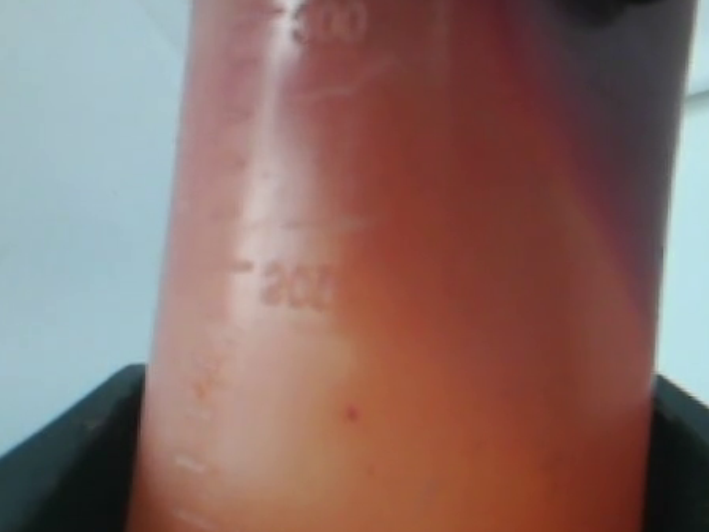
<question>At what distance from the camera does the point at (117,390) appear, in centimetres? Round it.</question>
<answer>I'd estimate 10 cm.</answer>
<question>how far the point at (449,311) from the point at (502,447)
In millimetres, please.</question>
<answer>Straight line: 15 mm.</answer>
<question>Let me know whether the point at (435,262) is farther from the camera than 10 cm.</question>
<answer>no</answer>
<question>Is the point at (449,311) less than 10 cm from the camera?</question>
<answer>yes</answer>
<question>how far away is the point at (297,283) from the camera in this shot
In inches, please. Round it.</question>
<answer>Depth: 3 in.</answer>
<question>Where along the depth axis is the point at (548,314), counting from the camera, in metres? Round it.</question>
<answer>The depth is 0.08 m.</answer>
